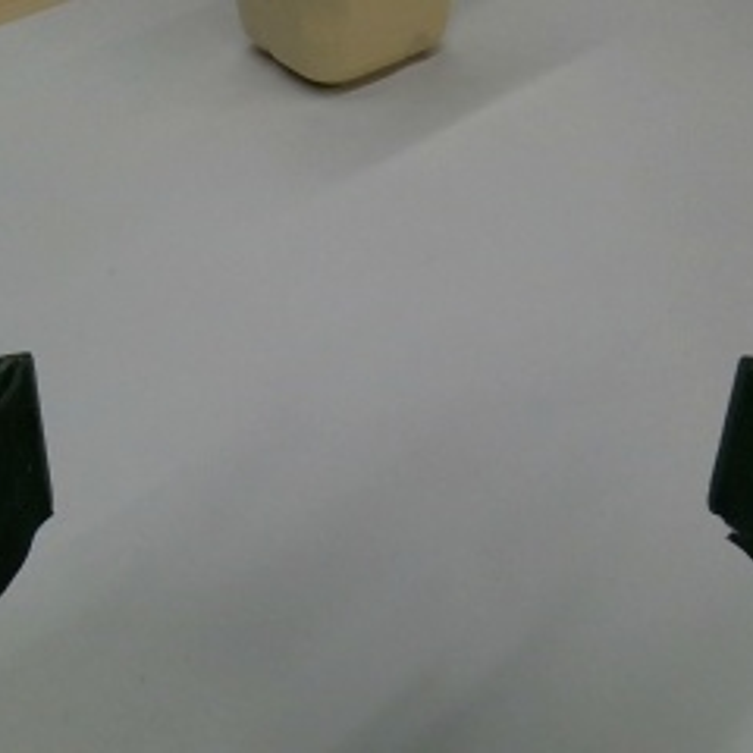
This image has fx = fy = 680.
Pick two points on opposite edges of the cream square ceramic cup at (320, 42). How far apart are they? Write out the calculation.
Actual size ≈ 8.5 cm
Edge pixels: (255, 42), (437, 42)
Size in the image = 437 − 255 = 182 px
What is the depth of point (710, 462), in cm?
18.0
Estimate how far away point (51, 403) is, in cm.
20.3
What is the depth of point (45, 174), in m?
0.279
